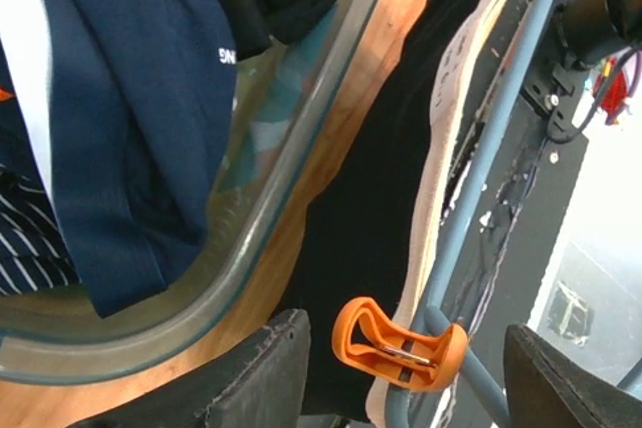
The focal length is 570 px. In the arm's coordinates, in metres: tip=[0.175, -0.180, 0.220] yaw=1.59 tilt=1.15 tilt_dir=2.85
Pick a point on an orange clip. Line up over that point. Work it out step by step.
Orange clip: at (414, 359)
Spot straight below the gripper: (404, 327)
Gap right in the picture ≈ 0.000 m
Gap up in the picture ≈ -0.008 m
Picture right, in the arm's axes = (cos(yaw), sin(yaw)) = (cos(1.59), sin(1.59)) = (-0.019, 1.000)
Picture up, in the arm's axes = (-sin(yaw), cos(yaw)) = (-1.000, -0.019)
Move = gap right × picture right + gap up × picture up = 0.000 × (-0.019, 1.000) + (-0.008) × (-1.000, -0.019) = (0.008, 0.000) m
Target = tip + move = (0.175, -0.180) + (0.008, 0.000) = (0.183, -0.180) m
Length of the move = √(0.008² + 0.000²) = 0.008 m
Already lined up (within 0.02 m)? 0.008 < 0.02, so yes
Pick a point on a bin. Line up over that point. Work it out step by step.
Bin: at (28, 337)
Spot straight below the gripper: (404, 327)
Gap right in the picture ≈ -0.082 m
Gap up in the picture ≈ -0.002 m
Picture right, in the arm's axes = (cos(yaw), sin(yaw)) = (cos(1.59), sin(1.59)) = (-0.019, 1.000)
Picture up, in the arm's axes = (-sin(yaw), cos(yaw)) = (-1.000, -0.019)
Move = gap right × picture right + gap up × picture up = -0.082 × (-0.019, 1.000) + (-0.002) × (-1.000, -0.019) = (0.004, -0.082) m
Target = tip + move = (0.175, -0.180) + (0.004, -0.082) = (0.179, -0.262) m
Length of the move = √(0.004² + (-0.082)²) = 0.082 m
Already lined up (within 0.02 m)? 0.082 ≥ 0.02, so no
